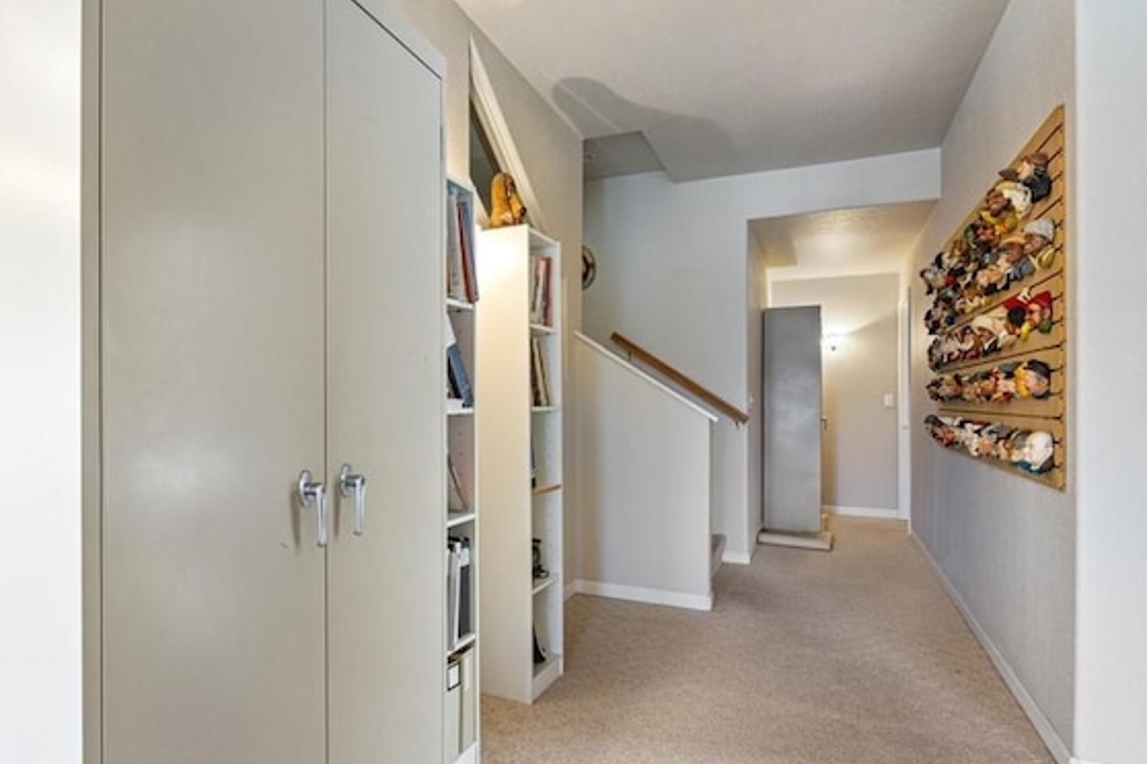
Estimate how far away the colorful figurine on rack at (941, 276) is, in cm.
344.5
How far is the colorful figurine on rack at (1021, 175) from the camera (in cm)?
202.3
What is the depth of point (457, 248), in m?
1.770
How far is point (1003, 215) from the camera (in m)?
2.362
